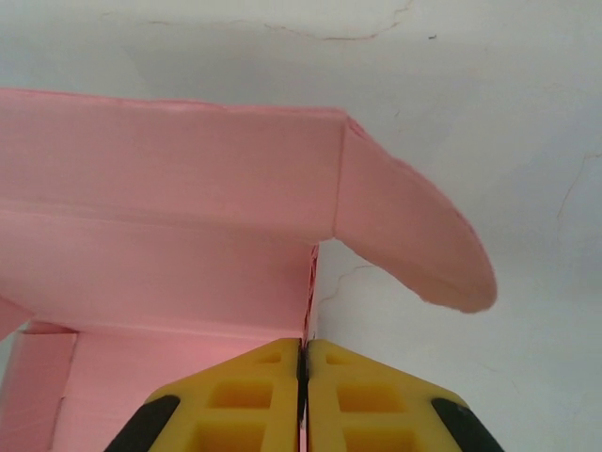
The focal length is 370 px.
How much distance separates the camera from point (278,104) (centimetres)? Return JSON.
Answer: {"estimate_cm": 25.9}
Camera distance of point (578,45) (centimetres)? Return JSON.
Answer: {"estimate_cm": 26.2}
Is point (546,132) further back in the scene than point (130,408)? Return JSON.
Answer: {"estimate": true}
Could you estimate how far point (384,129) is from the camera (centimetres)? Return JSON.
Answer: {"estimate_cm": 25.0}
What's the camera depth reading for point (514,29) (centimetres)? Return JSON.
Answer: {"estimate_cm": 26.8}
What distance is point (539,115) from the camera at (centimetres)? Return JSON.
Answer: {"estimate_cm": 24.8}
